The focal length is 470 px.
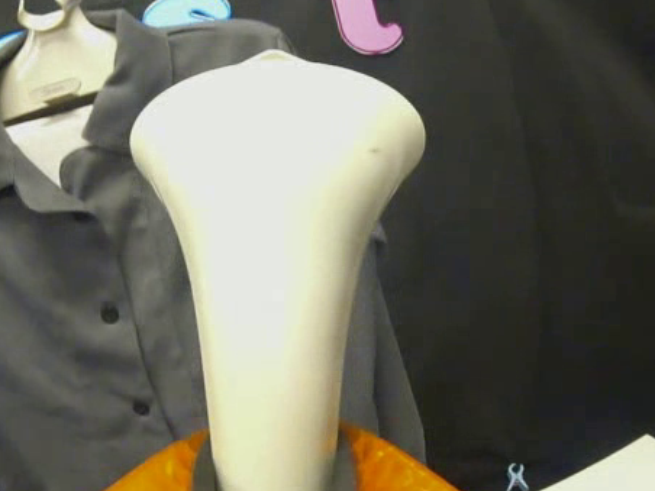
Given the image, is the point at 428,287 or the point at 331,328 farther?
the point at 428,287

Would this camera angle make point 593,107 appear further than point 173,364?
Yes

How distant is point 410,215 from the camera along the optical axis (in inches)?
43.74

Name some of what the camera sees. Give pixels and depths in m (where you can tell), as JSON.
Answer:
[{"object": "white garment steamer", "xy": [273, 278], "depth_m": 0.120}, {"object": "grey button-up shirt", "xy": [29, 307], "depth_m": 0.346}, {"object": "pale hanger", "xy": [54, 63]}]

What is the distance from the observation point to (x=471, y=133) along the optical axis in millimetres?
1117

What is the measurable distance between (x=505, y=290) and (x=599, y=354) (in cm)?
34.0

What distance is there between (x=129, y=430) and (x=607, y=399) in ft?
3.992

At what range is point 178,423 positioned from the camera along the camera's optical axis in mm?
374

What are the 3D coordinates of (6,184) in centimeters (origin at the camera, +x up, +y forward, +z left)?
(5.8, 32.3, 26.1)

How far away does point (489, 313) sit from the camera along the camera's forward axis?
1.185m

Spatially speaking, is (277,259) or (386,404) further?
(386,404)

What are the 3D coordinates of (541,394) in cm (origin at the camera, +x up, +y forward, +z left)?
(-49.9, 123.8, -64.1)

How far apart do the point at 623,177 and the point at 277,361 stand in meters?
1.130

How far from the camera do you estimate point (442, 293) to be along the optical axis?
1.152 meters

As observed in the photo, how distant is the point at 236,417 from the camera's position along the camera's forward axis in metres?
0.114

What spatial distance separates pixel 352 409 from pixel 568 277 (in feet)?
3.188

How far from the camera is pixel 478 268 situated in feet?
3.810

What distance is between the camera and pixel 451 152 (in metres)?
1.113
